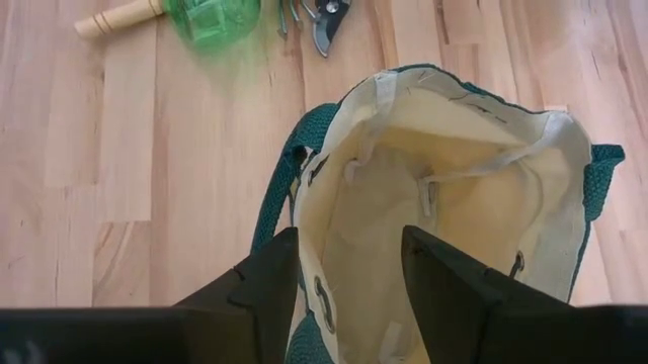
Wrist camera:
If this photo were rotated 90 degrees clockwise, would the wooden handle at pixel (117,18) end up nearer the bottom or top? Top.
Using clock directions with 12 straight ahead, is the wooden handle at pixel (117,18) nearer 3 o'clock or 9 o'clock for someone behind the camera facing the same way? 9 o'clock.
